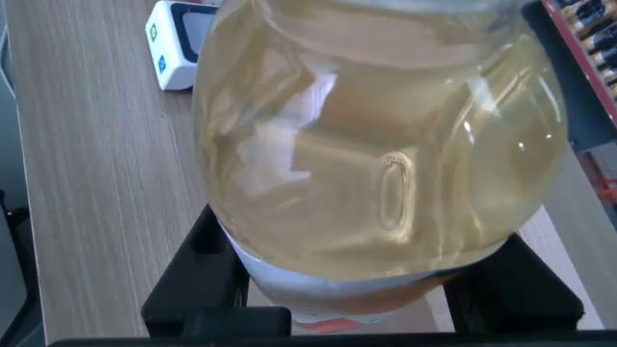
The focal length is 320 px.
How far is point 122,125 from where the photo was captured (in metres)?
0.354

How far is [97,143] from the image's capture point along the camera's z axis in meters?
0.331

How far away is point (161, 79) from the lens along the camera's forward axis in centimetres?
38.7

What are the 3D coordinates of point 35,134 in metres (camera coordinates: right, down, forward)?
(-0.263, -0.035, 0.299)

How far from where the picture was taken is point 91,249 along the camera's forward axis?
297mm

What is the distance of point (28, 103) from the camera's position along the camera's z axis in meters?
0.304

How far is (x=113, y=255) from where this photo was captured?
0.306 metres

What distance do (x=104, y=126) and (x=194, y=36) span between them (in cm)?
14.9

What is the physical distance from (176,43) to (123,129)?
0.381 feet

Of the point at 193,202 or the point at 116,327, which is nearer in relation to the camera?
the point at 116,327

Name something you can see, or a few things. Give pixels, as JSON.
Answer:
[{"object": "jar", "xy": [375, 145]}]

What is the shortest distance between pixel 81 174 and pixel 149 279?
0.125 metres

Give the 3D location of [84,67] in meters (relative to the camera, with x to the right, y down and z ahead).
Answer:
(-0.251, -0.115, 0.349)

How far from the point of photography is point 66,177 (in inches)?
11.93

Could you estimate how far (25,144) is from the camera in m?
0.292

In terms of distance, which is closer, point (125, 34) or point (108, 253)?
point (108, 253)

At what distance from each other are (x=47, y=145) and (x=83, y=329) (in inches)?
6.92
